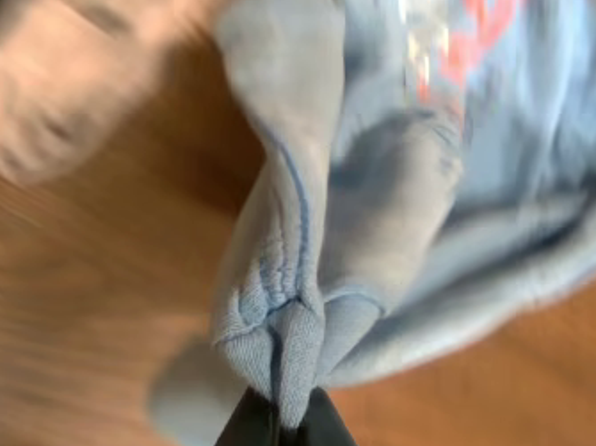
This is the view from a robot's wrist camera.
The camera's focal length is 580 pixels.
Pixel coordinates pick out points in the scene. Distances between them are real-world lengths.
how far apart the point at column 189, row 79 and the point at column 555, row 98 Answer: 244mm
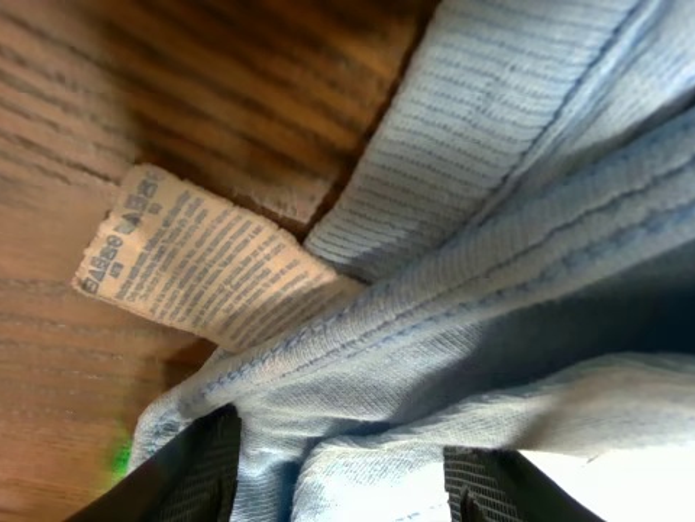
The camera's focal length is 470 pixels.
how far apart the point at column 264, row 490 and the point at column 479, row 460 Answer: 55mm
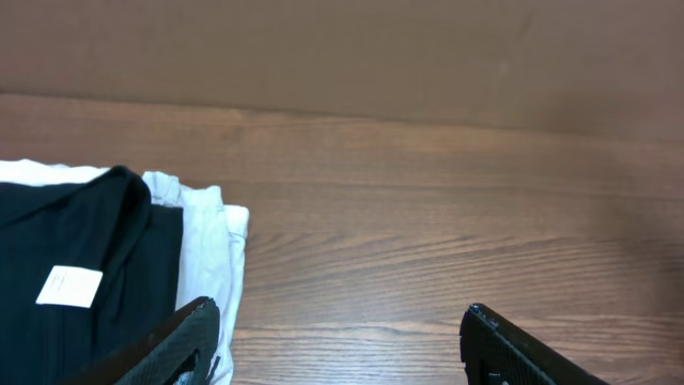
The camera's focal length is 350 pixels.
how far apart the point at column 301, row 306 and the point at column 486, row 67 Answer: 480mm
